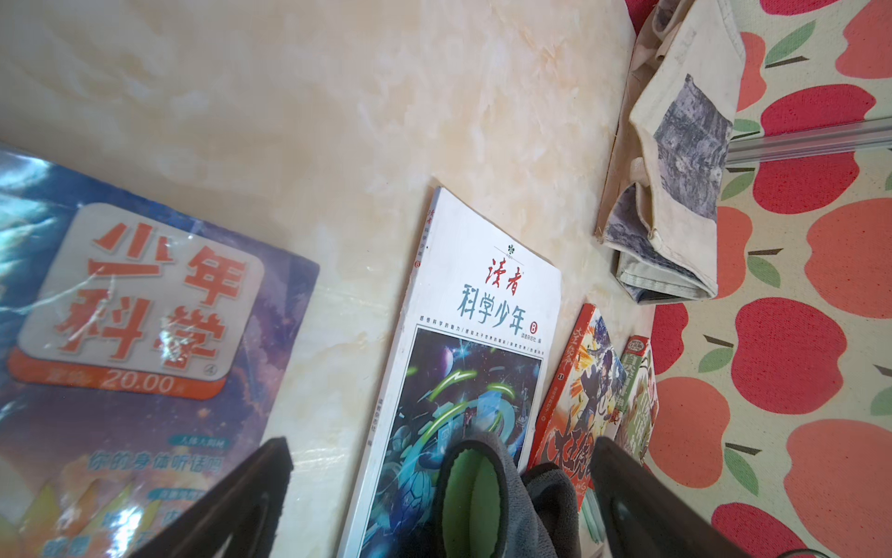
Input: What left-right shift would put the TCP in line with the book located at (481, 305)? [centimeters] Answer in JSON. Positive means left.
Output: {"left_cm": -3}
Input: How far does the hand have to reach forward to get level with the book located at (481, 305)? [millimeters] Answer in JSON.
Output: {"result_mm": 146}
